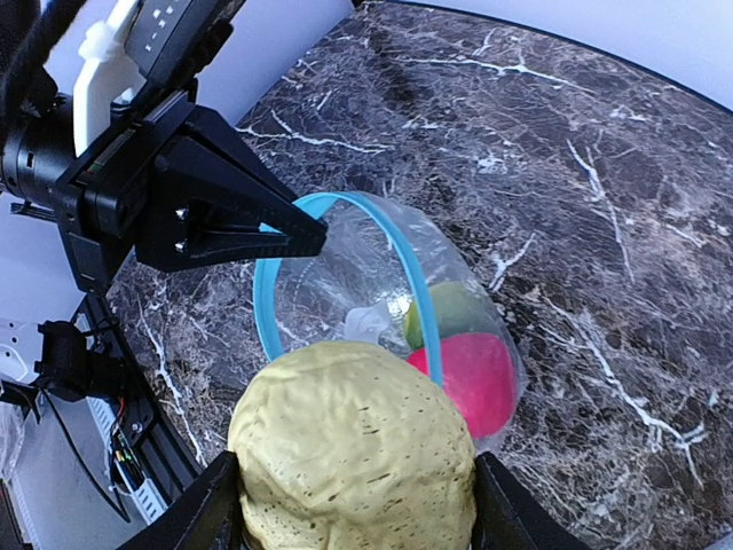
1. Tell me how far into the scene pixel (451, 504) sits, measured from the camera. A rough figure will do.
8 cm
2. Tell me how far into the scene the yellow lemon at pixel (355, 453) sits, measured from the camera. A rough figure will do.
8 cm
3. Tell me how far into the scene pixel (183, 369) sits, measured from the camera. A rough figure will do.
44 cm
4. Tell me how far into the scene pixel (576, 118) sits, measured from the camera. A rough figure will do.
37 cm
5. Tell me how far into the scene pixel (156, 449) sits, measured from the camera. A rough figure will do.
41 cm
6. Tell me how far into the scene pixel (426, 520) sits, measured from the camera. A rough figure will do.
8 cm
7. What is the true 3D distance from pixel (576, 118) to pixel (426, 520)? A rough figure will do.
44 cm
